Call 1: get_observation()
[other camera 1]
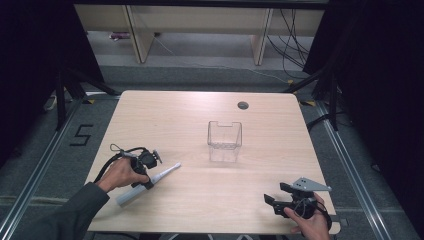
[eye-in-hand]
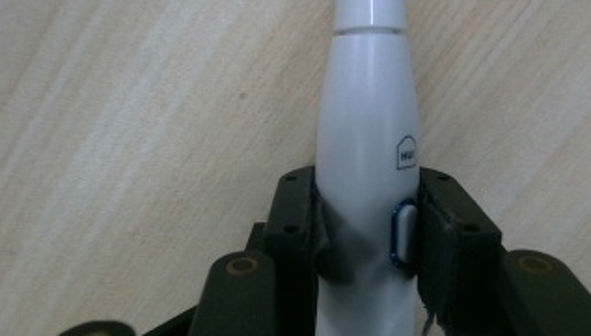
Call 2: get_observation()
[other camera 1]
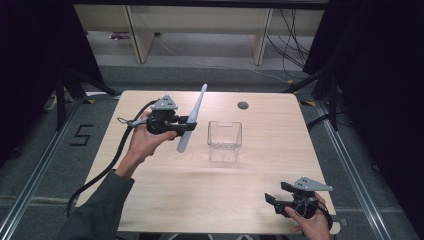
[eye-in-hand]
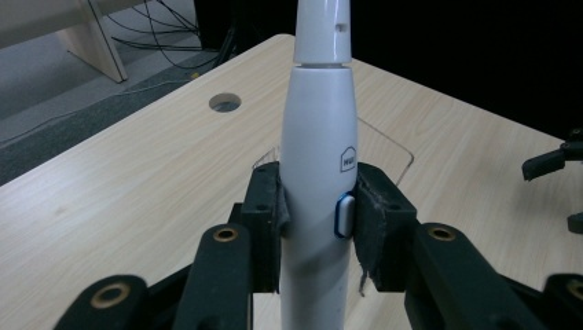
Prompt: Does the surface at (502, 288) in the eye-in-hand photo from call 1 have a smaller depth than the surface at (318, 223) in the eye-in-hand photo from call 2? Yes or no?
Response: yes

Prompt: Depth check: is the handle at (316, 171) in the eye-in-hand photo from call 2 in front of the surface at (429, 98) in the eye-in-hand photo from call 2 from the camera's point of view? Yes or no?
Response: yes

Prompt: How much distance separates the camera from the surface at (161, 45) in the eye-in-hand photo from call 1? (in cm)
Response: 10.1cm

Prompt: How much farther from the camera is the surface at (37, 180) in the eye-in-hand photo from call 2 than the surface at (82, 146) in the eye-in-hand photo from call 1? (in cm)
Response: 23.8cm

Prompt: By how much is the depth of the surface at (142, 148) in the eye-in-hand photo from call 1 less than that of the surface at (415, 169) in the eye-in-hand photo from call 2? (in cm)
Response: 28.3cm

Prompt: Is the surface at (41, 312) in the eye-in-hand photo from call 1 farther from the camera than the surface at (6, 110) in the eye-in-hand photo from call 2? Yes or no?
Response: no

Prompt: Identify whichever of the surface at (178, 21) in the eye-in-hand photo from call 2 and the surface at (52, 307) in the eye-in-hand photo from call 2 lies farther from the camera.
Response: the surface at (178, 21) in the eye-in-hand photo from call 2

